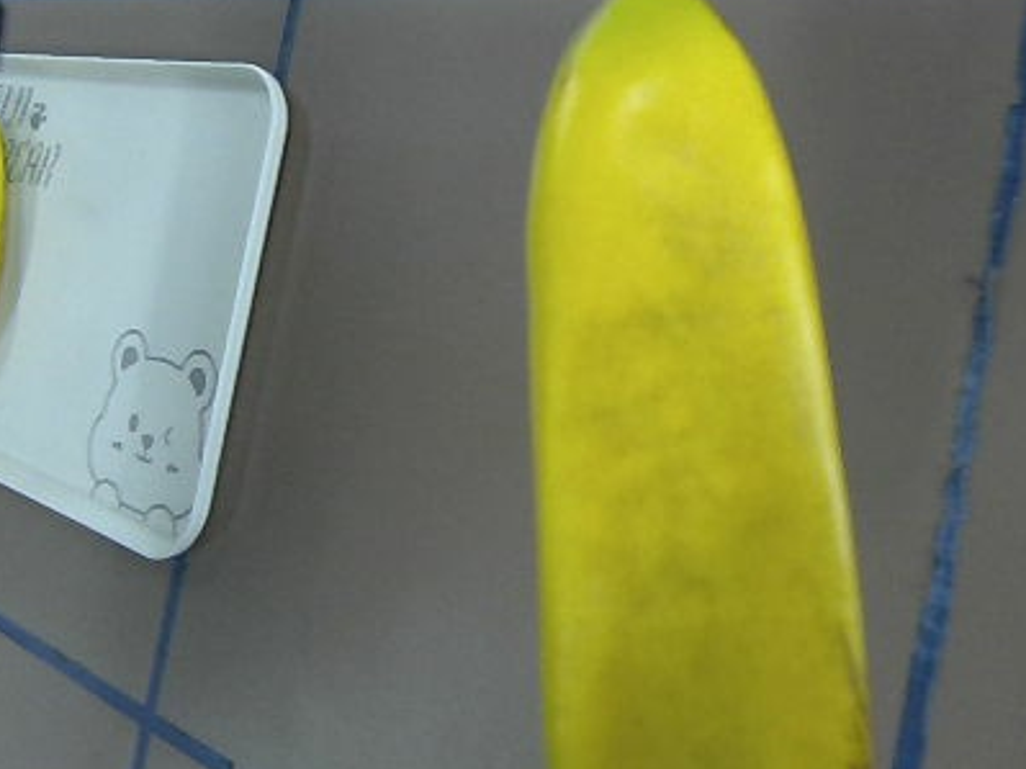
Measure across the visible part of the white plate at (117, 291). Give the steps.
True size ≈ 26.9 cm
Edges: (34, 499), (125, 60)
Apparent size = √((125 − 34)² + (499 − 60)²) = 448 px
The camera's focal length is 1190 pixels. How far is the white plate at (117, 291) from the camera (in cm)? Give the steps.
Distance from the camera = focal length × true size / apparent size = 1190 × 26.9 / 448 = 71.5 cm
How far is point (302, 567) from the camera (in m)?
0.57
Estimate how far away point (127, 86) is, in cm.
72.6
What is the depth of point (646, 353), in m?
0.13
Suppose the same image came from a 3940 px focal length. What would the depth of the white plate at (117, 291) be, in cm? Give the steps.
Distance from the camera = focal length × true size / apparent size = 3940 × 26.9 / 448 = 236.6 cm
